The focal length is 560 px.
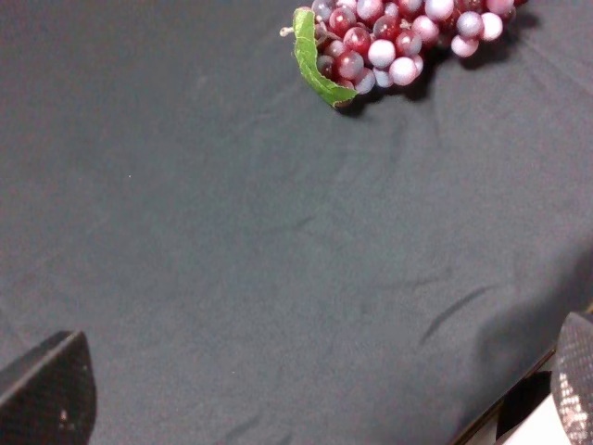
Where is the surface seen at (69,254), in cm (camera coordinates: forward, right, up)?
(36.4, -14.5, -2.2)

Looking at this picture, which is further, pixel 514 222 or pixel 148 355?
pixel 514 222

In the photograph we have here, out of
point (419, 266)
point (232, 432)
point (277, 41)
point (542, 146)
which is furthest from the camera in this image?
point (277, 41)

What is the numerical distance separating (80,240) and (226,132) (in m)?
0.123

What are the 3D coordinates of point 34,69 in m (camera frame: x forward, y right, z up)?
(0.426, -0.195, 0.112)

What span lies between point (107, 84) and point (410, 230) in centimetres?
24.4

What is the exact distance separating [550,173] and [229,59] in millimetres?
244

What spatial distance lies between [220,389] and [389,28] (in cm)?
26.0

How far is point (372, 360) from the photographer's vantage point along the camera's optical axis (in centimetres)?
33.3

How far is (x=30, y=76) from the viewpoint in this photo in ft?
1.391

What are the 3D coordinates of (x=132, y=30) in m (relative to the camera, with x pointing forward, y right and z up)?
(0.441, -0.126, 0.147)

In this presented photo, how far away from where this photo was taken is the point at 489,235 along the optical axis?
36.5 centimetres

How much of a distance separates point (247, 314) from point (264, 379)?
0.040 meters

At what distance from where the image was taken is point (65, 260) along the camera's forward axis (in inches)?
14.26

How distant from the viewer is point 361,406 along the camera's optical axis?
1.057 ft

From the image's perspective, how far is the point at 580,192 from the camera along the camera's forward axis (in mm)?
378

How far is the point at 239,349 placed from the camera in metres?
0.337

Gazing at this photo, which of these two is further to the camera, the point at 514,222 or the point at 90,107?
the point at 90,107

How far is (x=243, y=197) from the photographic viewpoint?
1.243 feet

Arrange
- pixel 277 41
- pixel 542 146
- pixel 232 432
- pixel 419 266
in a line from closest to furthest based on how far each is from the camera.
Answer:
pixel 232 432
pixel 419 266
pixel 542 146
pixel 277 41

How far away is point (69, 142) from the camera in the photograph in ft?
1.309

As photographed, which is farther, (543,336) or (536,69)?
(536,69)

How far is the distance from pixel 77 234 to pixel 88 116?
3.63 inches
